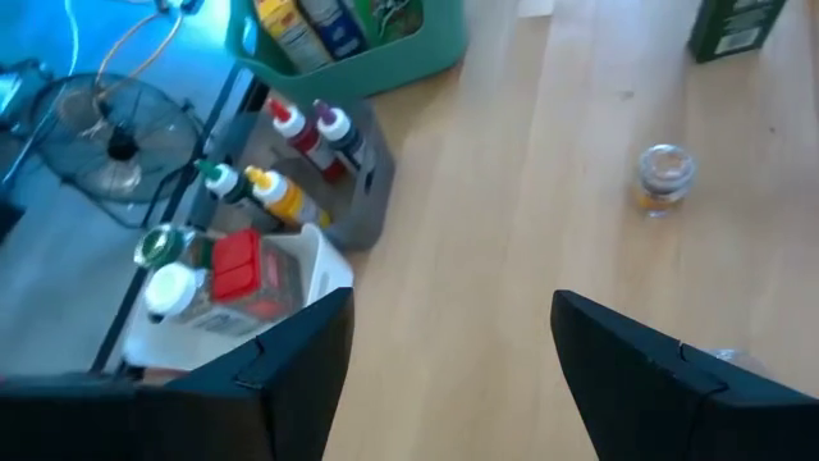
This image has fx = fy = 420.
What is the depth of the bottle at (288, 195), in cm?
40.8
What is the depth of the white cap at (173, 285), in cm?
33.9
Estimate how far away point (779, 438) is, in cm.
4.7
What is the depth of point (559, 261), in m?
0.371
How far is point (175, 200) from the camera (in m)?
1.836
